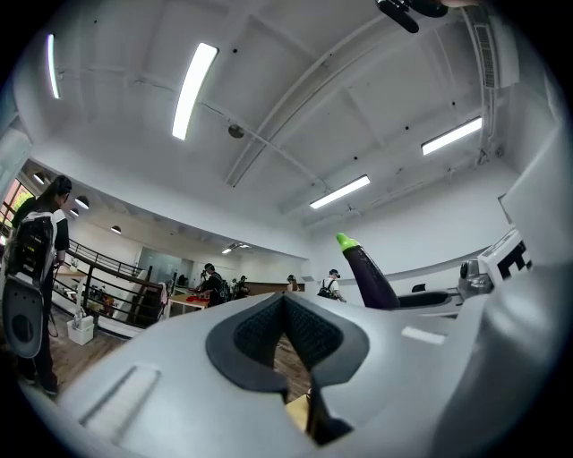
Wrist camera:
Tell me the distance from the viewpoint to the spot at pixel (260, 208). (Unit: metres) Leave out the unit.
3.624
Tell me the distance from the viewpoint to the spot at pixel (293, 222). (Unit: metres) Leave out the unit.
4.295
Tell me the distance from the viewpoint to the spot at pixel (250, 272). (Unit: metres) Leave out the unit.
6.385
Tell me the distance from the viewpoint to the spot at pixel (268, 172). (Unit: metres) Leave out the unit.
2.940
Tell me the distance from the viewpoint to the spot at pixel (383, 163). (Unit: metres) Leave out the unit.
2.317
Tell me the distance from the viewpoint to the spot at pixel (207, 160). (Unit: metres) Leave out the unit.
2.687
